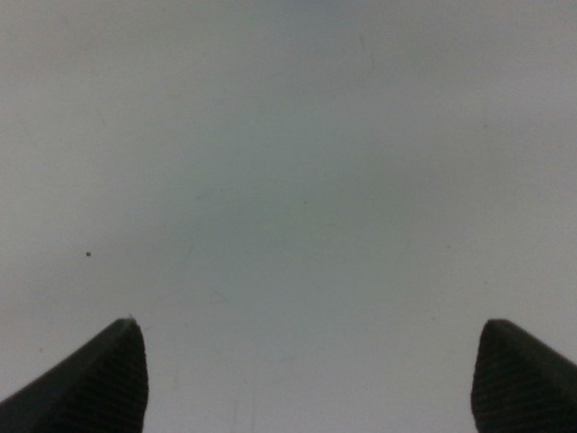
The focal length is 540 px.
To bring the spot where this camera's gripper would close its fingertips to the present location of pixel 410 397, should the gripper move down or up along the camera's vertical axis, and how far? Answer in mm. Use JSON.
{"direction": "down", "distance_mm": 70}

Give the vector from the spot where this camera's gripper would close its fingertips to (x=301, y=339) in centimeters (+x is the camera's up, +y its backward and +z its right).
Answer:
(-4.2, -21.2, 0.4)

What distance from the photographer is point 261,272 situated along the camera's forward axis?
34.9cm

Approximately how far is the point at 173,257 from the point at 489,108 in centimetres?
23.2

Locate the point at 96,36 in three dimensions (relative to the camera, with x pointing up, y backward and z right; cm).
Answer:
(14.8, -44.5, -15.8)

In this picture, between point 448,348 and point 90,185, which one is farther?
point 90,185

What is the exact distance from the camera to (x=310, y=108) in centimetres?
38.8

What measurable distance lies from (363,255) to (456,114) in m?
0.115

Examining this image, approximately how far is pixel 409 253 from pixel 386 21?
0.587 feet

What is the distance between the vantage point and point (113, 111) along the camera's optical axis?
41.5 cm

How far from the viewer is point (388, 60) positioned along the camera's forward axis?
39.2cm

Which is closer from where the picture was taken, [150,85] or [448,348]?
[448,348]

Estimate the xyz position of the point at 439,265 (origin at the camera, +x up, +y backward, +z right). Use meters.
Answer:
(-0.030, -0.334, 0.092)

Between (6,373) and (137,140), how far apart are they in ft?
0.598

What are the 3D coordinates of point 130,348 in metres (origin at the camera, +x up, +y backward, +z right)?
(-0.026, -0.106, -0.031)

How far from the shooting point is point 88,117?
1.366 feet

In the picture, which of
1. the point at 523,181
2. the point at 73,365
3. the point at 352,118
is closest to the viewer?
the point at 73,365

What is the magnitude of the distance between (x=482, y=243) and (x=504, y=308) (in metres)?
0.040

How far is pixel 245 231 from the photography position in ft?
1.186

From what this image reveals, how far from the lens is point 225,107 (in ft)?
1.312

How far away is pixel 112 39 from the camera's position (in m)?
0.441

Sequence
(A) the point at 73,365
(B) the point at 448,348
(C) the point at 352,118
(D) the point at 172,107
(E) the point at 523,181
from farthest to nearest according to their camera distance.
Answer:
(D) the point at 172,107 → (C) the point at 352,118 → (E) the point at 523,181 → (B) the point at 448,348 → (A) the point at 73,365

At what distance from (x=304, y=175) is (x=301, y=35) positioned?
0.117 meters

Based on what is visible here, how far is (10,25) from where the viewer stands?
467 millimetres

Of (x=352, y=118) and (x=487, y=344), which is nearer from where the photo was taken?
(x=487, y=344)

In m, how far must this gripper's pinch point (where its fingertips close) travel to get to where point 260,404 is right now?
0.218

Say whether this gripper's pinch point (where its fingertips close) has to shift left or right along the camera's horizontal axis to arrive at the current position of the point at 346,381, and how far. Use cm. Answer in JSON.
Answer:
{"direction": "right", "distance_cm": 3.0}
